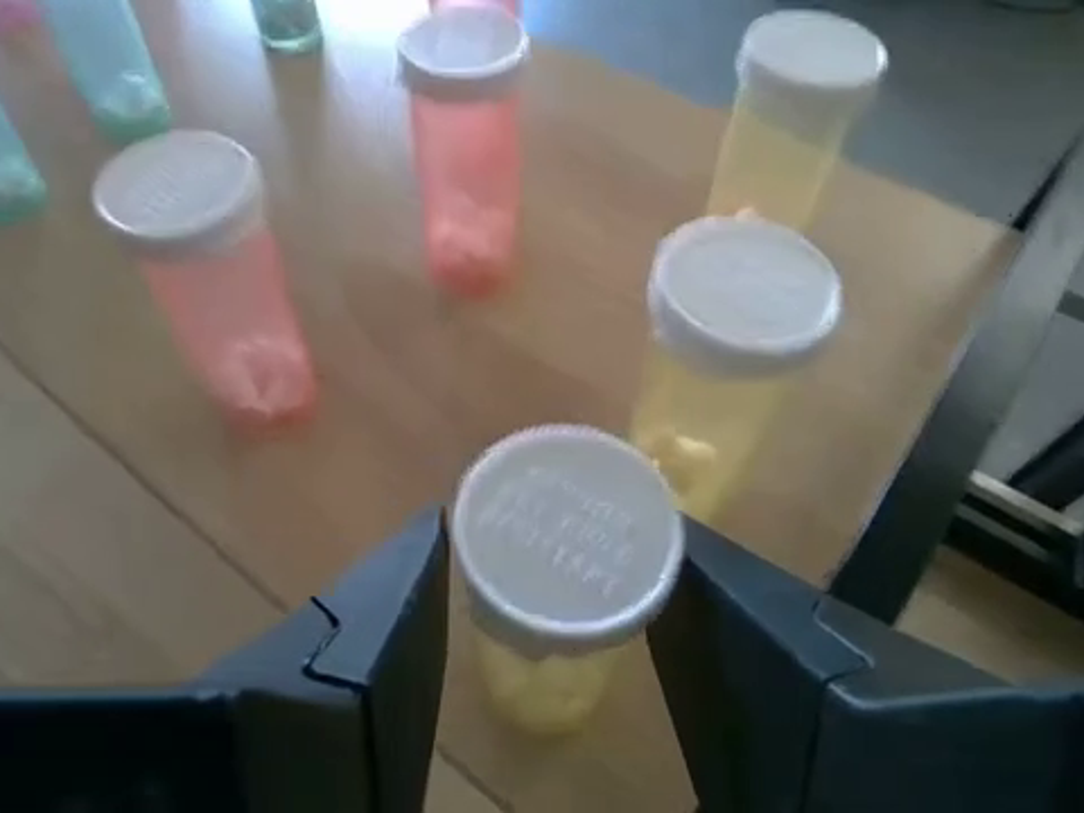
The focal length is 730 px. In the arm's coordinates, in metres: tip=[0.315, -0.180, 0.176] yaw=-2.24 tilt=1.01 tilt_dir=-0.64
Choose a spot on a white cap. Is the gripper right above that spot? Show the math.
White cap: at (565, 527)
Going straight down, the gripper lands at: (556, 531)
Gap right in the image ≈ 0.000 m
Gap up in the image ≈ -0.011 m
Image right, in the arm's axes = (cos(yaw), sin(yaw)) = (cos(-2.24), sin(-2.24)) = (-0.620, -0.784)
Image up, in the arm's axes = (-sin(yaw), cos(yaw)) = (0.784, -0.620)
Move = gap right × image right + gap up × image up = 0.000 × (-0.620, -0.784) + (-0.011) × (0.784, -0.620) = (-0.009, 0.007) m
Goal = tip + move = (0.315, -0.180) + (-0.009, 0.007) = (0.306, -0.173) m
Distance to move = √((-0.009)² + 0.007²) = 0.011 m
Lined up (within 0.02 m)? 0.011 < 0.02, so yes
